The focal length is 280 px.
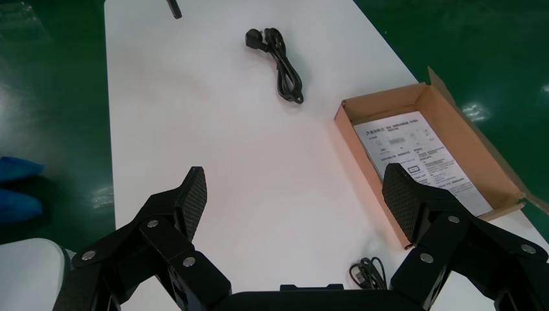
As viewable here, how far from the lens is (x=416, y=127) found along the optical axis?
0.500m

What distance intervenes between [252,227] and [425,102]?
38.0 cm

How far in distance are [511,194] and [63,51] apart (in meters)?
1.888

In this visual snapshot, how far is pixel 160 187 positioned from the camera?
0.384 m

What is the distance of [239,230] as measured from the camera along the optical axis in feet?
1.205

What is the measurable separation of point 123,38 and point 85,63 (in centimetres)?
116.3

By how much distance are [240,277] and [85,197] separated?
101.8 centimetres

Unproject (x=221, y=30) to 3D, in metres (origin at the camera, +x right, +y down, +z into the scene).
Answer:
(-0.114, -0.263, 0.578)

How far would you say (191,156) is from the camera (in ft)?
1.362

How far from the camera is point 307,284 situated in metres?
0.346

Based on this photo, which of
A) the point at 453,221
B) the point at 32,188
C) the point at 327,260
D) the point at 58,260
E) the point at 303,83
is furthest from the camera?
the point at 32,188

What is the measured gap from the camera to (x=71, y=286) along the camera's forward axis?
0.076 meters

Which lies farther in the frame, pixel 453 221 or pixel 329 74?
pixel 329 74

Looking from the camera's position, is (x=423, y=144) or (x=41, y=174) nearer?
(x=423, y=144)

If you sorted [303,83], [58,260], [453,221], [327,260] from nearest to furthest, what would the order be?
1. [453,221]
2. [327,260]
3. [303,83]
4. [58,260]

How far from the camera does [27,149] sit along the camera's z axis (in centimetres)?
115.1

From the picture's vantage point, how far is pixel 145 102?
0.457 meters

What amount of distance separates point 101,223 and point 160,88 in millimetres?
813

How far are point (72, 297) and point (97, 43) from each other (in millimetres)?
1828

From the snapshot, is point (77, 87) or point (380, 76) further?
point (77, 87)

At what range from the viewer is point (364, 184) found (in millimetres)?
429

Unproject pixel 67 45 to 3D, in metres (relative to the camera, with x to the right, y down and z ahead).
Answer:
(-1.102, -0.597, 1.476)

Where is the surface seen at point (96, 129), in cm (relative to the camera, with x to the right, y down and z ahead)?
(-79.4, -13.0, 123.9)
